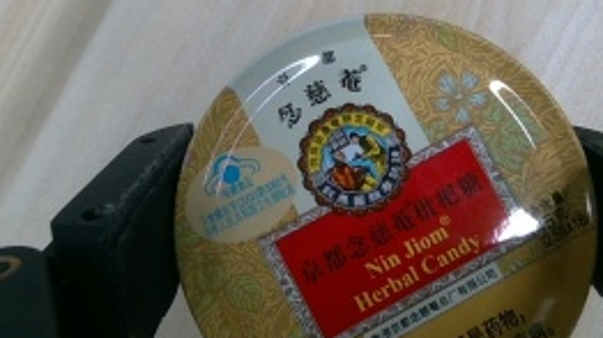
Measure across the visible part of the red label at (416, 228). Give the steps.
True size ≈ 3.3 cm
Opposite edges: (301, 291), (493, 186)
Size in pixels = sqrt((493 - 301)^2 + (291 - 186)^2) = 219 px
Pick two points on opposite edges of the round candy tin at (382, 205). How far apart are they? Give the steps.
True size ≈ 6.5 cm
Opposite edges: (178, 205), (592, 205)
Size in pixels = 592 - 178 = 414 px
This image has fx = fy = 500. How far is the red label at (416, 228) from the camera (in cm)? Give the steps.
Distance from the camera = focal length * true size / size in pixels = 500 * 3.3 / 219 = 7.5 cm
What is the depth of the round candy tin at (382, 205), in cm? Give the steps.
Distance from the camera = focal length * true size / size in pixels = 500 * 6.5 / 414 = 7.9 cm
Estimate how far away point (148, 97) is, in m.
0.151
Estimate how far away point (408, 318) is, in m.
0.075
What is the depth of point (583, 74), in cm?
15.4
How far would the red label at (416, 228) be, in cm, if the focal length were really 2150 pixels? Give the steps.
Distance from the camera = focal length * true size / size in pixels = 2150 * 3.3 / 219 = 32.4 cm
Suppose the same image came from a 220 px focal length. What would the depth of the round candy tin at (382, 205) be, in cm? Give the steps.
Distance from the camera = focal length * true size / size in pixels = 220 * 6.5 / 414 = 3.5 cm
